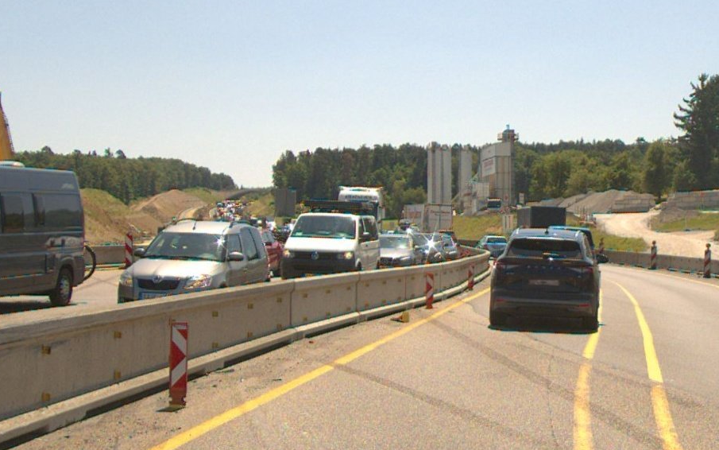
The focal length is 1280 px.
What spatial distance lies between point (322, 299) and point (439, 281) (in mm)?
10154

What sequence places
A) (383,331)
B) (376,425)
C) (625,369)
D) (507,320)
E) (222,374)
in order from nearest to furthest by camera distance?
(376,425) → (222,374) → (625,369) → (383,331) → (507,320)

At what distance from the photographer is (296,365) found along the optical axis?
14506 mm

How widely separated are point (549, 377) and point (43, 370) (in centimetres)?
588

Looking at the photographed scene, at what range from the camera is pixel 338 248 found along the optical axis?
31.3 meters

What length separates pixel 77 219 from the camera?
81.4 ft

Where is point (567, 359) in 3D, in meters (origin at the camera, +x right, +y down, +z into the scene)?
(2.54, 1.56, 15.51)

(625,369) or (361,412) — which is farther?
(625,369)

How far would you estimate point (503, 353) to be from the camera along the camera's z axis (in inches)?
639

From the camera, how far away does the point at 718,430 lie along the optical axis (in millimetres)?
9984

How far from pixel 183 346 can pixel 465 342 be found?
7453 mm

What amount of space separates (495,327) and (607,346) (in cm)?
335

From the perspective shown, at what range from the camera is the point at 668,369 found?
14600 mm

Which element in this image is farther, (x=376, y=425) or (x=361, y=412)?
(x=361, y=412)

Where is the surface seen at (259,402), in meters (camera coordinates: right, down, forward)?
(-0.87, 1.48, 11.36)

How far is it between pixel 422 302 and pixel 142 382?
51.3 ft

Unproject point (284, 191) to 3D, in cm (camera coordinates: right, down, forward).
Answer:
(-453, -197, 7830)

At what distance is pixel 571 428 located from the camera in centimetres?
993

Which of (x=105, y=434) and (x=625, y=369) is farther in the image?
(x=625, y=369)

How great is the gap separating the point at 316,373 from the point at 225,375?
3.21ft

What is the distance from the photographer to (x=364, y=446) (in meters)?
9.11

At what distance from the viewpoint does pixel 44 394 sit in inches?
366

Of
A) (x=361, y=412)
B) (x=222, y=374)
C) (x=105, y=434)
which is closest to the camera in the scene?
(x=105, y=434)
